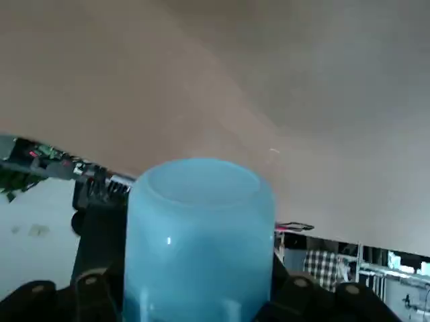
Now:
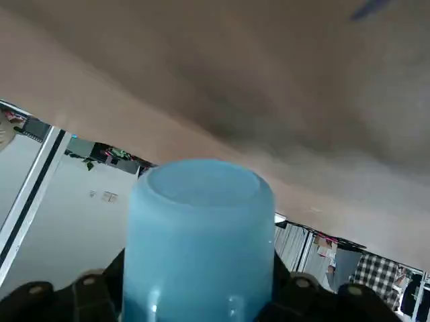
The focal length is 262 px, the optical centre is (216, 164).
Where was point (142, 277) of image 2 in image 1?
moved
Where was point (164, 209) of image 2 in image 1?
moved
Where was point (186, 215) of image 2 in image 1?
moved
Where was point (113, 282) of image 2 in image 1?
on the gripper
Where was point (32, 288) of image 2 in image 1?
on the gripper
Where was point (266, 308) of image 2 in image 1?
on the gripper
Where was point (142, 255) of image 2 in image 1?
moved
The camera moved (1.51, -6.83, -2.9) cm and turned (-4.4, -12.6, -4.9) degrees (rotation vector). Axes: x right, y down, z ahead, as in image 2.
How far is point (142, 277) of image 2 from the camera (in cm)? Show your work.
In image 1: it moved, so can't triangulate
Depth: about 9.8 cm
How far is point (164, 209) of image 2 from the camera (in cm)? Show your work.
In image 1: it moved, so can't triangulate
Depth: about 9.5 cm
